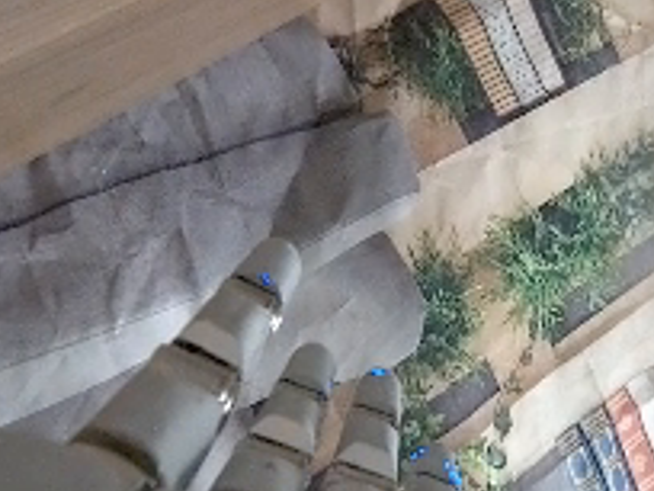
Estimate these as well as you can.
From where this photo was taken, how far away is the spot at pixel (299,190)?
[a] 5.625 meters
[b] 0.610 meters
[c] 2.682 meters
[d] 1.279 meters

b

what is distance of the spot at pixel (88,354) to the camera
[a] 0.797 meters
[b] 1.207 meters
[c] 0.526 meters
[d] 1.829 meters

c

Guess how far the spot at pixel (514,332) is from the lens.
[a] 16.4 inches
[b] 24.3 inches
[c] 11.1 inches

b

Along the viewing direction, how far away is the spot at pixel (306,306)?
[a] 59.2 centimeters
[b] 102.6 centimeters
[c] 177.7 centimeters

a

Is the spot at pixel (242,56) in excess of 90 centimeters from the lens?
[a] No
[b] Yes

a

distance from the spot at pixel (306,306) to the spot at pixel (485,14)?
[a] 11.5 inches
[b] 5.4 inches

a

